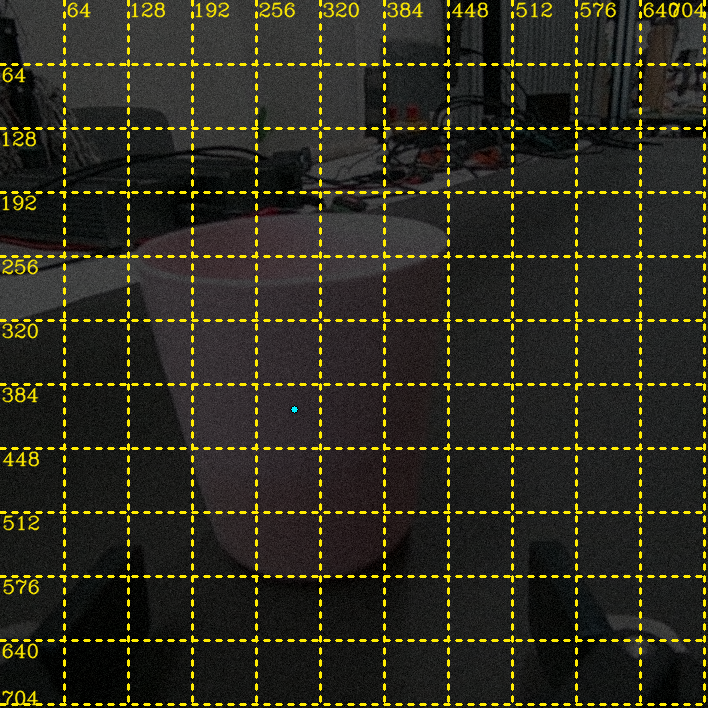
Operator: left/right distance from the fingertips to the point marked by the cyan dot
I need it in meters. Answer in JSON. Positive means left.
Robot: {"left_m": 0.008}
